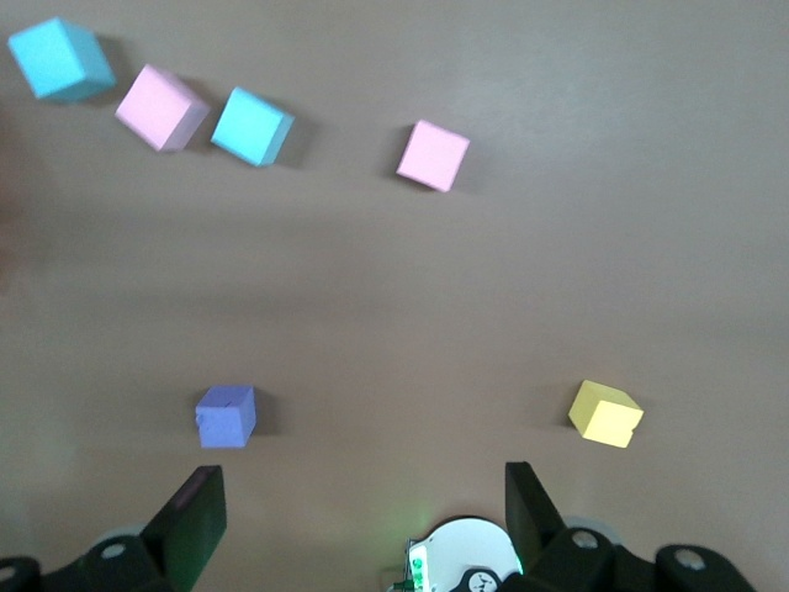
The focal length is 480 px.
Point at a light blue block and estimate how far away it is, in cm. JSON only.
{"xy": [62, 61], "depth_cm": 50.3}
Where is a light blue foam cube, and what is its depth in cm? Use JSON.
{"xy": [226, 410], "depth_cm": 61.0}
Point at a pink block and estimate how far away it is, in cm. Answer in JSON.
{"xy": [160, 107], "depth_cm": 51.5}
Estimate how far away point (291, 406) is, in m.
0.685
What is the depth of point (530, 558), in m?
0.120
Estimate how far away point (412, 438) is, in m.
0.699
